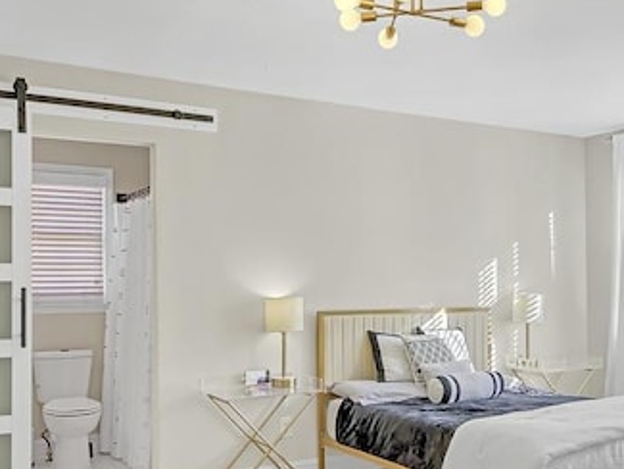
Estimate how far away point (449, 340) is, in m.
5.500
